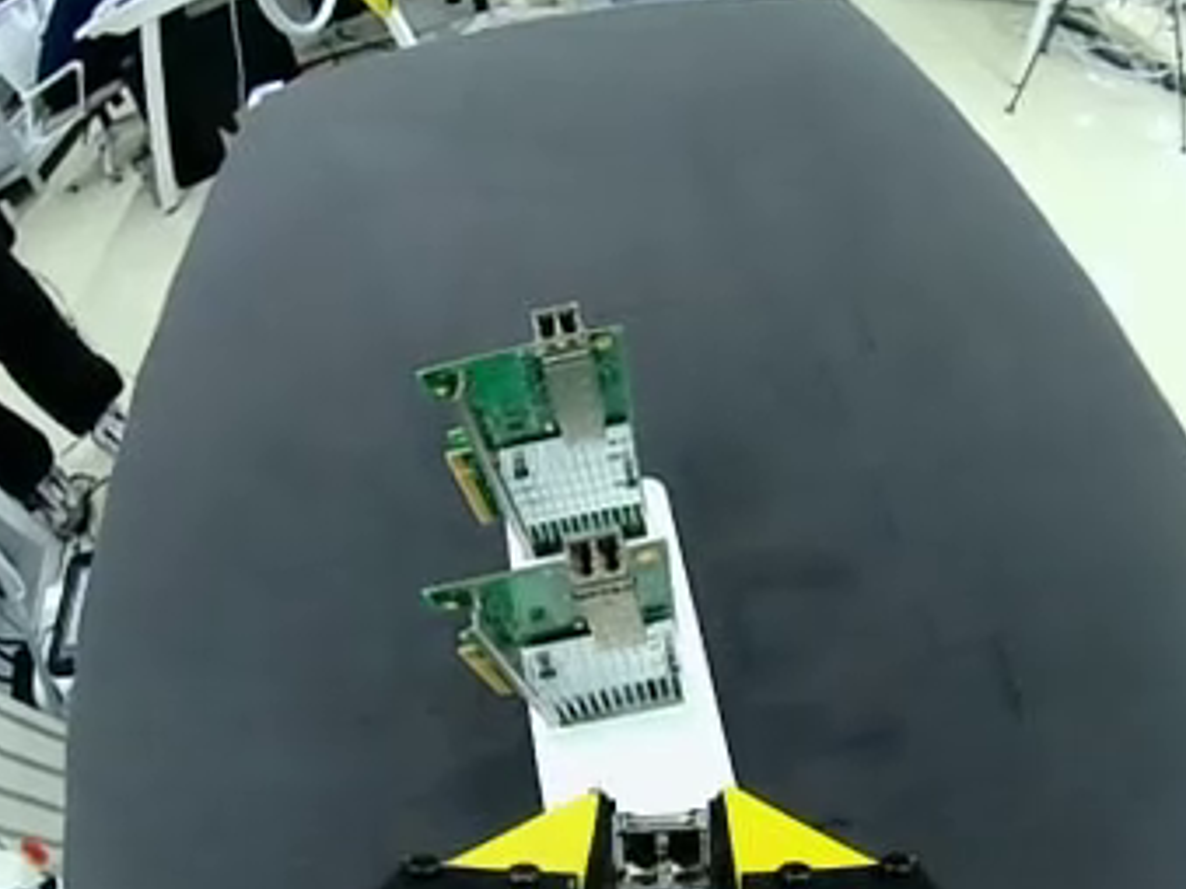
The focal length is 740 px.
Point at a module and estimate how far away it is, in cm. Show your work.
Location: (544, 460)
Endpoints: (450, 451), (631, 414)
Size in the image = sqrt((631 - 450)^2 + (451 - 414)^2) = 185 px
Real size ≈ 6.5 cm
Depth = focal length * real size / size in the image = 740 * 6.5 / 185 = 26.0 cm
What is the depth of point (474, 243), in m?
0.464
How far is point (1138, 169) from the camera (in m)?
1.743
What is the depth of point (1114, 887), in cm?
26.0
